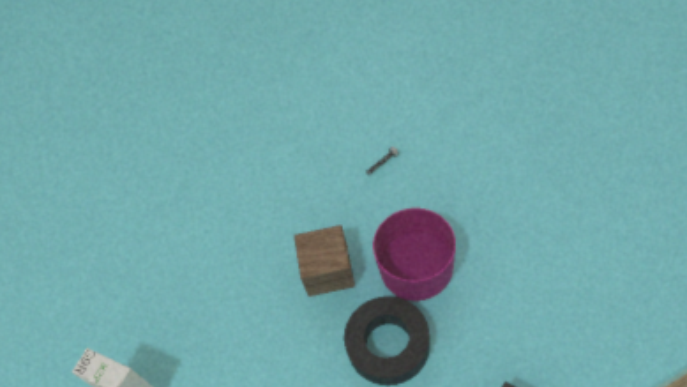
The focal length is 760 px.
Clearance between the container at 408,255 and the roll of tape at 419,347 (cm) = 0.6
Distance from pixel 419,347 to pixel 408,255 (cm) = 8.0
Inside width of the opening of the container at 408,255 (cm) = 5.7
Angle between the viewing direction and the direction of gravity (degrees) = 32
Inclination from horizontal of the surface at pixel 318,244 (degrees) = 0
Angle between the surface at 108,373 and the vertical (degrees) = 90
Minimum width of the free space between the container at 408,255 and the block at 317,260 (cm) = 1.9
